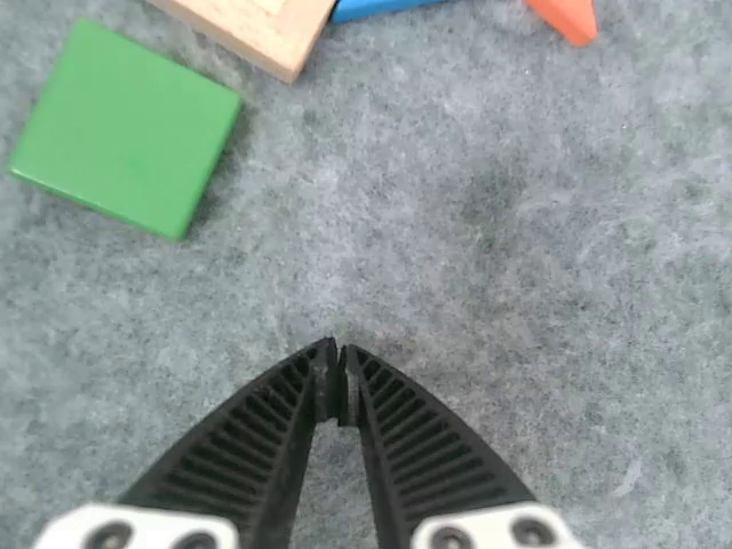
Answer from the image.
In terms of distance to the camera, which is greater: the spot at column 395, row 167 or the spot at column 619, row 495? spot at column 619, row 495
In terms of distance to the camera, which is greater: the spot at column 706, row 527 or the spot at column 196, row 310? spot at column 706, row 527
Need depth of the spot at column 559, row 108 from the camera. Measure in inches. 6
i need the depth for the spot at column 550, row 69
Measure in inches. 6
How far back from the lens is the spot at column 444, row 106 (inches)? 5
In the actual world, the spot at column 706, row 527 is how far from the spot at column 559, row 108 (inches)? 6
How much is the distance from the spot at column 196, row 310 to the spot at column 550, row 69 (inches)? 5
